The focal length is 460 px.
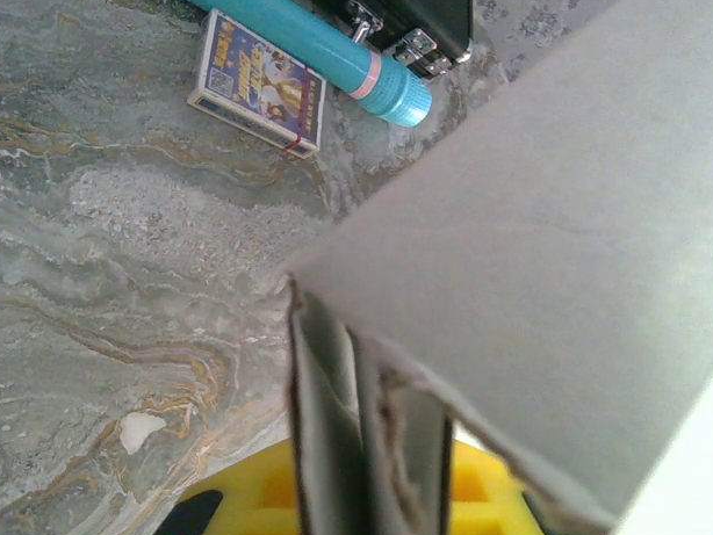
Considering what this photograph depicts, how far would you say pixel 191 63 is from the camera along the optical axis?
0.914 ft

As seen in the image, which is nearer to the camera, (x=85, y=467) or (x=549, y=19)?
(x=85, y=467)

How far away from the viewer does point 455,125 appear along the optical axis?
483 millimetres

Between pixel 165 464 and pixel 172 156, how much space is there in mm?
167

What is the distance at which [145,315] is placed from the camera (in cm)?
23.7

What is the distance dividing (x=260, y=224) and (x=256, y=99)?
0.08m

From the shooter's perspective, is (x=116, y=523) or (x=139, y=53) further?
(x=139, y=53)

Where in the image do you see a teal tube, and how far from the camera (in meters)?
(323,50), 0.318 meters

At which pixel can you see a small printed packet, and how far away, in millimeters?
[258, 80], 289 millimeters

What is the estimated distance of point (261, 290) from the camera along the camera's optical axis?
288 millimetres

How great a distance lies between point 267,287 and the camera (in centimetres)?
29.1

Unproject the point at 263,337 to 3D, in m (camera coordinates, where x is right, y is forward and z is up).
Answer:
(-0.058, 0.283, -0.043)

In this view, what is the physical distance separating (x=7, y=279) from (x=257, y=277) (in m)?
0.13

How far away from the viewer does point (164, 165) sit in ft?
0.84

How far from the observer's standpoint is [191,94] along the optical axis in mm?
268

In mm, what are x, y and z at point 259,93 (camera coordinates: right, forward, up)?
(-61, 288, 110)

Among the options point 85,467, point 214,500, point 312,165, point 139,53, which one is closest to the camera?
point 214,500

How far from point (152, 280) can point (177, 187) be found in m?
0.06

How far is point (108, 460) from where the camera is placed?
0.21 m
